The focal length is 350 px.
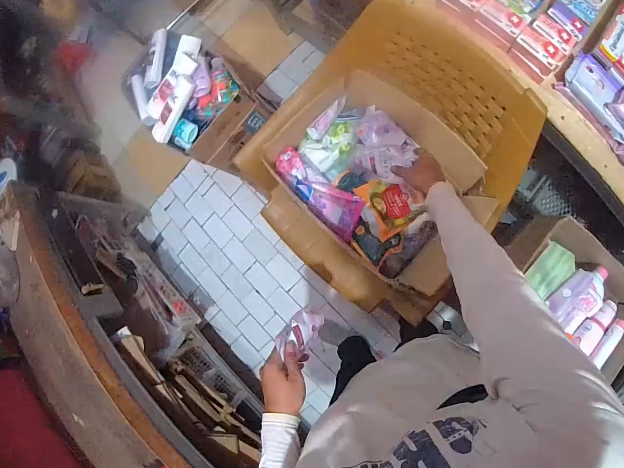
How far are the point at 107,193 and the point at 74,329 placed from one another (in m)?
0.976

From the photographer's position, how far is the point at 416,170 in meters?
0.619

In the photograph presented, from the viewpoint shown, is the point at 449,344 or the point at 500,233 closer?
the point at 449,344

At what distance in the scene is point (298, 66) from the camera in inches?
57.50

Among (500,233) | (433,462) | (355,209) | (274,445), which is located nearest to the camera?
(433,462)

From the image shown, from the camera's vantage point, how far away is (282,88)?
148.4cm

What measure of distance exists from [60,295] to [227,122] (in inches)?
26.31

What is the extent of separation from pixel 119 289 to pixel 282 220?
0.598 metres

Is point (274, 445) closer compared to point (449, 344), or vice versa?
point (274, 445)

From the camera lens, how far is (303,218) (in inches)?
39.28

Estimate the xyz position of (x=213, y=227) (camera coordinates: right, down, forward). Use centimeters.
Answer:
(-44.0, -2.3, 150.6)

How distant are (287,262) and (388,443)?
3.714ft

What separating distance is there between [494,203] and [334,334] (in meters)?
0.920

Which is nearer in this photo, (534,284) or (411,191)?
(534,284)

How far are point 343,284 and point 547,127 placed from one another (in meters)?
0.664

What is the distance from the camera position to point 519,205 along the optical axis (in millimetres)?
1092

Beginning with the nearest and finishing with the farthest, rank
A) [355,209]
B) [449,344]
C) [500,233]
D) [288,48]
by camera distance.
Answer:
1. [449,344]
2. [355,209]
3. [500,233]
4. [288,48]

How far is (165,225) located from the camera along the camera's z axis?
156.6cm

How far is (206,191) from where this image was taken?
1532mm

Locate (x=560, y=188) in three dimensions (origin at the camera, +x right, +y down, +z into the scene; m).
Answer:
(0.929, -0.151, 1.049)

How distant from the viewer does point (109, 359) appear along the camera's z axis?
78.8 centimetres

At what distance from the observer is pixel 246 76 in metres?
1.518

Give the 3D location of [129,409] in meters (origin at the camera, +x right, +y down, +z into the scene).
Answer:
(-0.459, 0.450, 0.709)
